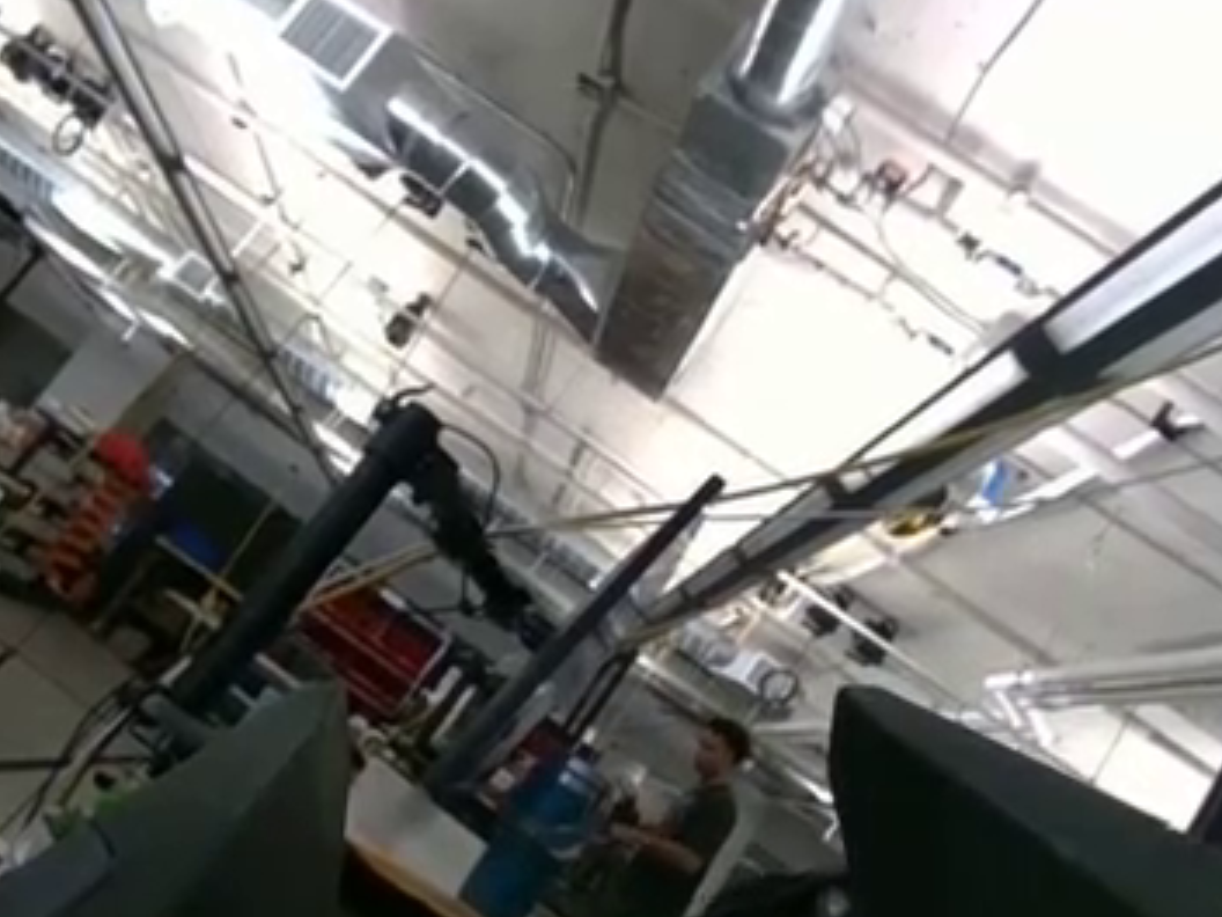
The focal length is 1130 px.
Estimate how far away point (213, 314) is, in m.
4.487
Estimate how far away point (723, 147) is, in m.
2.412
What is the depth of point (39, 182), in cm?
438.5
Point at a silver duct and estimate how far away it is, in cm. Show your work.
Location: (748, 126)
Opposite edges: (696, 107), (793, 161)
Apparent size = √((793 − 696)² + (161 − 107)²) = 111 px
Real size ≈ 23.3 cm
Distance from the camera = focal length × real size / apparent size = 1130 × 23.3 / 111 = 237.2 cm
